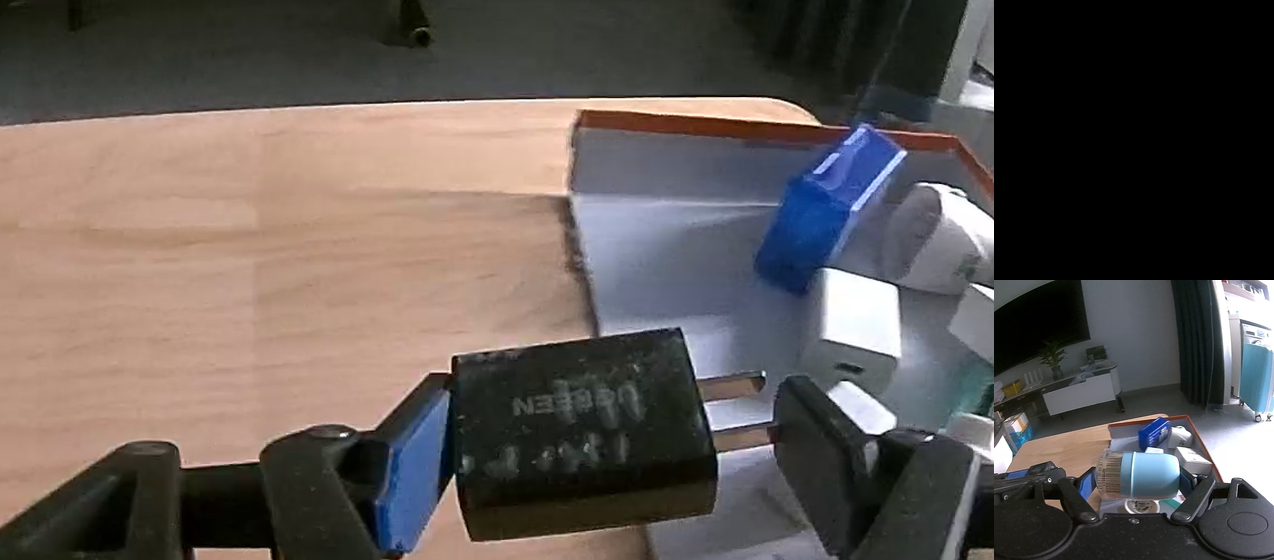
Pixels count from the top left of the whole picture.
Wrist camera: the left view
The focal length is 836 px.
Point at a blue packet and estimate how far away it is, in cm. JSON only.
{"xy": [833, 208], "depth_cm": 36.3}
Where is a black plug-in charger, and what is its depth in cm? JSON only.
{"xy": [583, 435], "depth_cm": 13.1}
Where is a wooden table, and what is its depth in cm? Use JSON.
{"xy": [178, 268], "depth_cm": 34.0}
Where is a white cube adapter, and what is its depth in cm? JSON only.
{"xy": [860, 335], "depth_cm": 33.7}
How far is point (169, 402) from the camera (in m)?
0.280
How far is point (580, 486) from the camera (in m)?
0.125
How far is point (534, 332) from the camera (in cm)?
34.8
